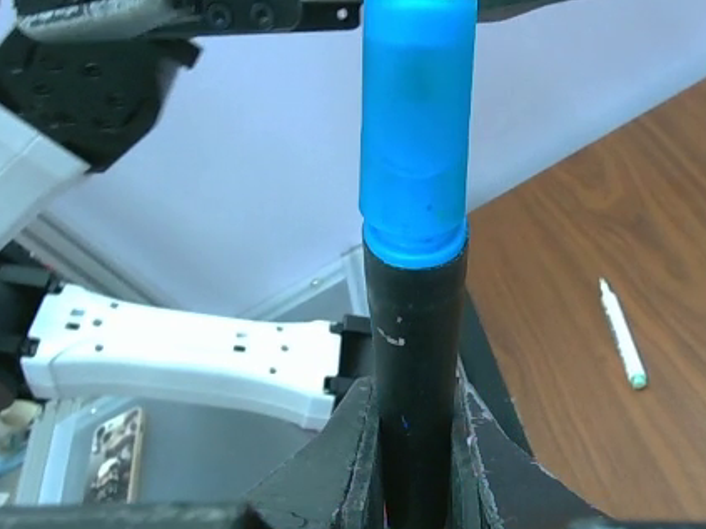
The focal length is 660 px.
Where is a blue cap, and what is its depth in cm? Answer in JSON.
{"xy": [419, 32], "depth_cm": 7.9}
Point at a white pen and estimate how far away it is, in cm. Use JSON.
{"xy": [623, 337], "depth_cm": 53.0}
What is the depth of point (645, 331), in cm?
53.0
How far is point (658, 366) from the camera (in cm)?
50.7
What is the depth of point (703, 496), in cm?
43.7
